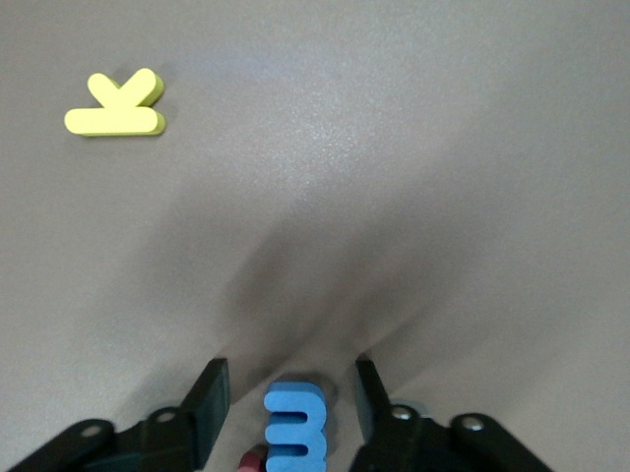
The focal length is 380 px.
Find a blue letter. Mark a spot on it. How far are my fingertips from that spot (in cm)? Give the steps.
Where the fingertips would meet: pixel (292, 376), depth ≈ 16.4 cm
Blue letter: pixel (295, 428), depth ≈ 14.7 cm
Forward = object depth - fingertip depth = 14.7 - 16.4 = -1.7 cm
Right of the fingertips ≈ 0.3 cm
Down from the fingertips ≈ 1.4 cm
Total distance = sqrt(forward^2 + right^2 + down^2) = sqrt((-1.7)^2 + 0.3^2 + 1.4^2) = 2.2 cm
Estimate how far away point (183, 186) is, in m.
0.144
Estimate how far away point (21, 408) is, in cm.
15.4
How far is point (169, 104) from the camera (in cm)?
14.1
